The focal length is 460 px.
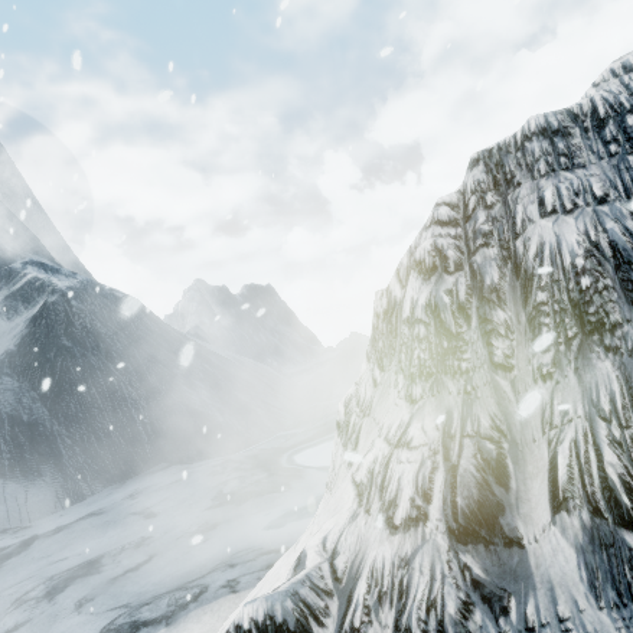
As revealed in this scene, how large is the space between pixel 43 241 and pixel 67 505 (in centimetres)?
3502

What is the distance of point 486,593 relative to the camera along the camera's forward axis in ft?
8.40

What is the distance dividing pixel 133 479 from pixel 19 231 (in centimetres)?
2942

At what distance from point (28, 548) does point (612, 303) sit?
15456 millimetres

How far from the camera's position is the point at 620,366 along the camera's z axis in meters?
2.92

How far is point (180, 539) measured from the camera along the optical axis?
1021 cm

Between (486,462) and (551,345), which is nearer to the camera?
(486,462)

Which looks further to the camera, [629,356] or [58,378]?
[58,378]

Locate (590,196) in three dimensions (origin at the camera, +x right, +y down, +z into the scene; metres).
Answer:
(2.37, -1.03, 3.73)

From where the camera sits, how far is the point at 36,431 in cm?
2025

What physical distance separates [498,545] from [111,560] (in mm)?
9599

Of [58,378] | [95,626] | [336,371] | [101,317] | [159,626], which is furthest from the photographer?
[336,371]

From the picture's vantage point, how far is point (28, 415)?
20.8 meters

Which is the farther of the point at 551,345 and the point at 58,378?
the point at 58,378

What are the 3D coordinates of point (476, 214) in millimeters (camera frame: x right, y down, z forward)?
(1616, -1021, 4455)

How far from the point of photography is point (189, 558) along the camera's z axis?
9.15 metres

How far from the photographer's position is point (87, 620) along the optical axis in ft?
25.0

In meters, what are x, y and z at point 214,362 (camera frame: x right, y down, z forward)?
(-5.84, 2.75, 28.20)

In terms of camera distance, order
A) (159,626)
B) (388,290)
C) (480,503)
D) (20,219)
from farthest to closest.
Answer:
(20,219)
(159,626)
(388,290)
(480,503)

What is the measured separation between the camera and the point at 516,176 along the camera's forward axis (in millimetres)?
4403

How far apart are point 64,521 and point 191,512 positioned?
18.8 ft

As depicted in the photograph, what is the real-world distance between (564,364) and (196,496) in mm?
12113

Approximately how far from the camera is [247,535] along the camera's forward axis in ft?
31.4
